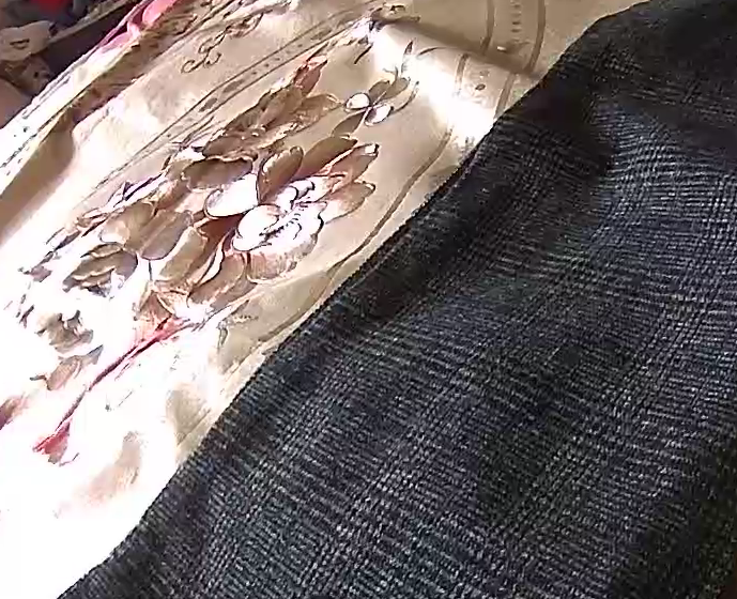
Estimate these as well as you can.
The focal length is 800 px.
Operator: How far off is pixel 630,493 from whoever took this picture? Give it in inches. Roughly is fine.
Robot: 7 inches.
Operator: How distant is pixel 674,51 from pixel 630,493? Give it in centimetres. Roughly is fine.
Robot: 21 centimetres.
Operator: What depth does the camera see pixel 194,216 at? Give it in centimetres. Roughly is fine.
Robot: 42 centimetres.
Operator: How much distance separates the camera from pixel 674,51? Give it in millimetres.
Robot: 301 millimetres.
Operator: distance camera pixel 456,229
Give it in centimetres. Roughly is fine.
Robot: 27 centimetres.
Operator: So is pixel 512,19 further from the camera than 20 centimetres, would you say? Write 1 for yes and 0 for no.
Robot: 1
